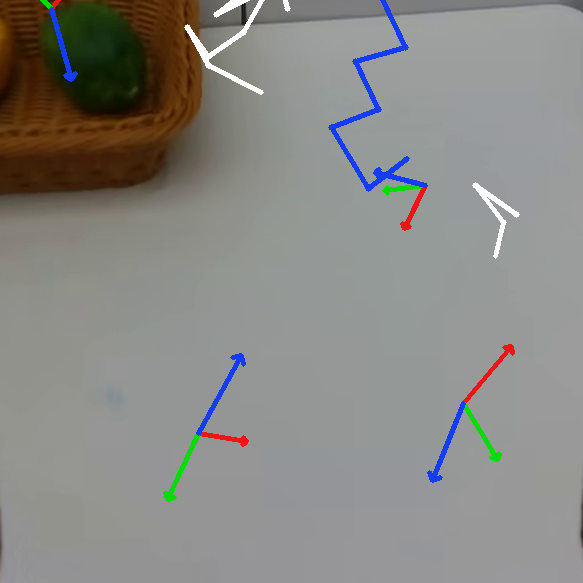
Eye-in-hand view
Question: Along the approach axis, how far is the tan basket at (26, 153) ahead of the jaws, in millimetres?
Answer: 378 mm

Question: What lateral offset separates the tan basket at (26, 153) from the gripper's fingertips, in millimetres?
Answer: 139 mm left

